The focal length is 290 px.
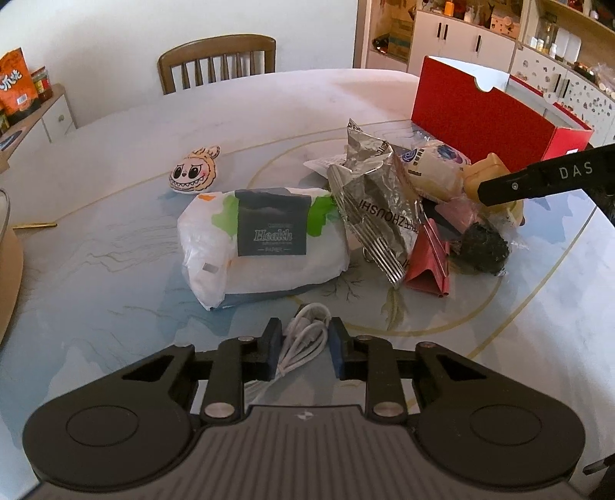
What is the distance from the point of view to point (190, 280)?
170 mm

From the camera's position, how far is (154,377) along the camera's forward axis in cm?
7.4

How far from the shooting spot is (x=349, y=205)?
6.64 inches

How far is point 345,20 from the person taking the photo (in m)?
0.97

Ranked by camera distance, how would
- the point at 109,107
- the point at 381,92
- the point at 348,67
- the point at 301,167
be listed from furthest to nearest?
the point at 348,67
the point at 109,107
the point at 381,92
the point at 301,167

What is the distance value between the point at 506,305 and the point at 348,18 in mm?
1374

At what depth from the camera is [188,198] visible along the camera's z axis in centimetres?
25.0

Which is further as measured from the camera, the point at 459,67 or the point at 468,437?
the point at 459,67

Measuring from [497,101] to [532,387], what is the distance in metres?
0.29

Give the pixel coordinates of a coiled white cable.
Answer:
[306,335]

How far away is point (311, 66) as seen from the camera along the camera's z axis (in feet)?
3.65

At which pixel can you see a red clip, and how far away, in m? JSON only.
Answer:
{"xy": [427, 262], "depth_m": 0.177}

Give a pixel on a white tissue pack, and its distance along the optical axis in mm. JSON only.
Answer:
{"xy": [265, 242], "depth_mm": 179}

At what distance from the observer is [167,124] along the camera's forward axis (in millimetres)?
356

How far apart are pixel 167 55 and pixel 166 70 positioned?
65 mm

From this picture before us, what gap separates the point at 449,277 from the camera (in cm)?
20.0

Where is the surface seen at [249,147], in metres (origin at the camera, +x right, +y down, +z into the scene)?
(-0.062, -0.123, 0.306)

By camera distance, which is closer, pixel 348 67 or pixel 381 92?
pixel 381 92

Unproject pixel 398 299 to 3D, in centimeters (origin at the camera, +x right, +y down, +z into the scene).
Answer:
(6.4, 2.9, 18.8)

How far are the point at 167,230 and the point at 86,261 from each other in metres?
0.08

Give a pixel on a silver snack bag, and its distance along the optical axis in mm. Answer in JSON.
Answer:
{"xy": [379, 208], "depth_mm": 168}
